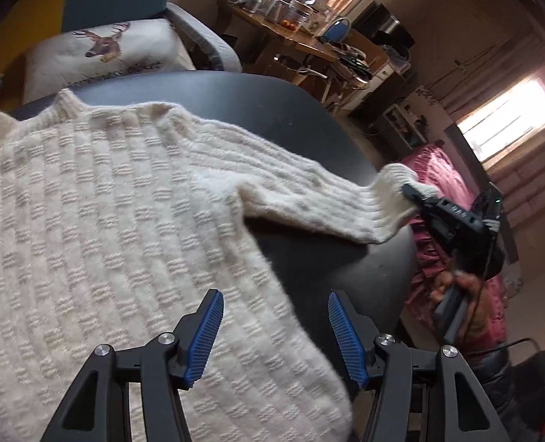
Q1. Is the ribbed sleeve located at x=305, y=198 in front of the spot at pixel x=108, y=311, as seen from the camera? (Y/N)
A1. N

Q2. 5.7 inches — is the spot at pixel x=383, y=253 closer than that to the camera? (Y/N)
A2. N

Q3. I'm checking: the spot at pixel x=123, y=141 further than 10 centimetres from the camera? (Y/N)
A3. Y

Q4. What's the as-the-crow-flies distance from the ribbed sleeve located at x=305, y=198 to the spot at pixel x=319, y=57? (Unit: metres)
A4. 1.165 metres

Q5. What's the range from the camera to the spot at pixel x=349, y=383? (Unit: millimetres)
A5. 187 millimetres

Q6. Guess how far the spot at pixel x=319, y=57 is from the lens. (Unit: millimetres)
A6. 1017 millimetres

